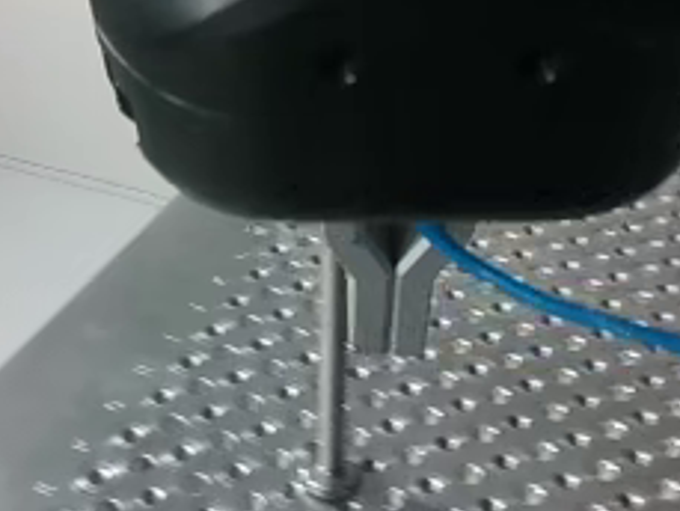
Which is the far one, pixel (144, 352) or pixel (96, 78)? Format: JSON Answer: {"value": "pixel (96, 78)"}
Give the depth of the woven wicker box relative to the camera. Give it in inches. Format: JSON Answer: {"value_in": null}
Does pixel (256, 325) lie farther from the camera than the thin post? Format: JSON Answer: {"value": true}
